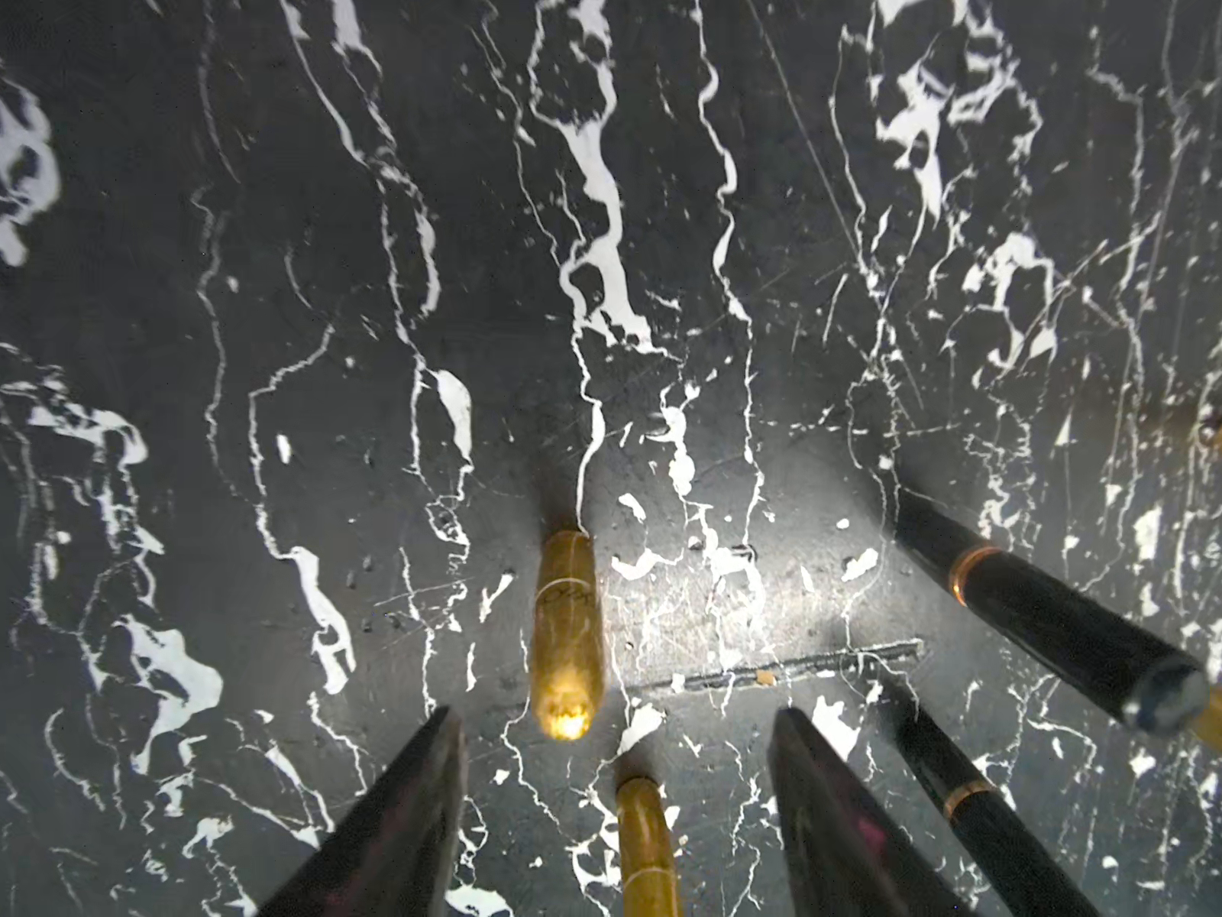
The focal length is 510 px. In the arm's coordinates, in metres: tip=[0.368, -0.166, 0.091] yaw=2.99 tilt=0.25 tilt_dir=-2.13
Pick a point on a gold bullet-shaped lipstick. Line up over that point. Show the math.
Gold bullet-shaped lipstick: at (642, 841)
Where the gripper would land: (614, 651)
Error right in the image ~ 0.011 m
Error up in the image ~ -0.094 m
Image right, in the arm's axes = (cos(yaw), sin(yaw)) = (cos(2.99), sin(2.99)) = (-0.989, 0.151)
Image up, in the arm's axes = (-sin(yaw), cos(yaw)) = (-0.151, -0.989)
Move = error right * image right + error up * image up = 0.011 * (-0.989, 0.151) + (-0.094) * (-0.151, -0.989) = (0.003, 0.095) m
Target = tip + move = (0.368, -0.166) + (0.003, 0.095) = (0.371, -0.071) m
Distance to move = sqrt(0.003**2 + 0.095**2) = 0.095 m
Lined up to begin with (within 0.02 m)? 0.095 >= 0.02, so no
